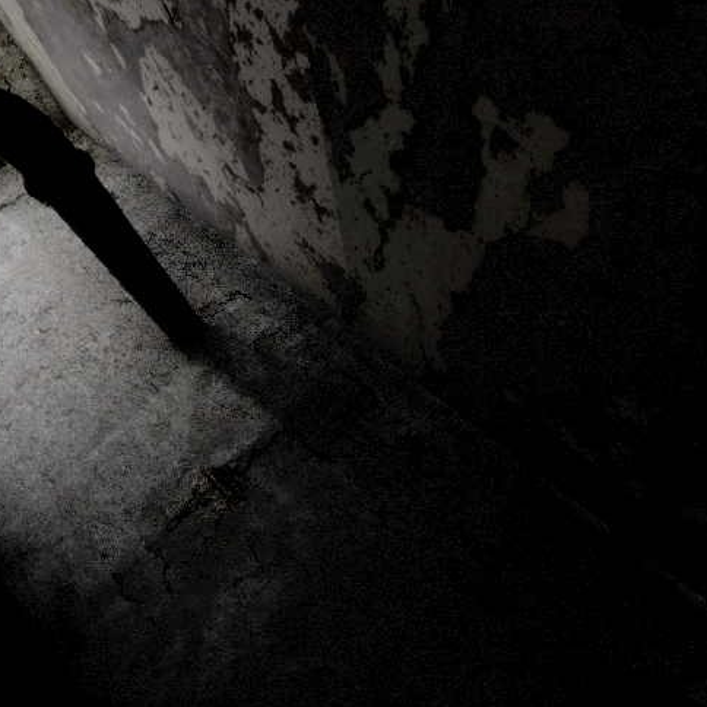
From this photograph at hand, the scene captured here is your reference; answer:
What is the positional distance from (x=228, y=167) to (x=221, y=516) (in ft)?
15.4

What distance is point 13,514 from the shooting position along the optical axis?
663cm

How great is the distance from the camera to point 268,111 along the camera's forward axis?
4725 mm

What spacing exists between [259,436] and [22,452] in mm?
3719

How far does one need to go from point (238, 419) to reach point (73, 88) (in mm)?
7078

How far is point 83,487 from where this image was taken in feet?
22.1

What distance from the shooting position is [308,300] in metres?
7.88

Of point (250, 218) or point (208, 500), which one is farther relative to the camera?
point (250, 218)

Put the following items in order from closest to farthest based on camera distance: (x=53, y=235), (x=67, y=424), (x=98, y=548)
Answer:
1. (x=98, y=548)
2. (x=67, y=424)
3. (x=53, y=235)

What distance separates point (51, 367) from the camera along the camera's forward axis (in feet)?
25.6

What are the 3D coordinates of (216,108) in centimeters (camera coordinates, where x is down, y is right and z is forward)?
(-272, -154, 545)

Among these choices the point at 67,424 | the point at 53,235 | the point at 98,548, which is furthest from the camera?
the point at 53,235

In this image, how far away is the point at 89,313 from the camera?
829cm

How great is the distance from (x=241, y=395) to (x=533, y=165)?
5.40 m

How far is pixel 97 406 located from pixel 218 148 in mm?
4337

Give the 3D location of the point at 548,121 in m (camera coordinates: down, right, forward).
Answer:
(-1.28, 1.09, 2.70)

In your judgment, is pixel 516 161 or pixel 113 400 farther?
pixel 113 400

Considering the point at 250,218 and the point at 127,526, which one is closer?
the point at 127,526

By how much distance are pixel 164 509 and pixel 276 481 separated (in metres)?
1.63

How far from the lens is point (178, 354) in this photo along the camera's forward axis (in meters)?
7.68

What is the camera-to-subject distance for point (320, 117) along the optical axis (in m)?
4.18

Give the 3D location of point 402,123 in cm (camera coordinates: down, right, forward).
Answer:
(-166, 35, 352)

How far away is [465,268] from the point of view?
418cm
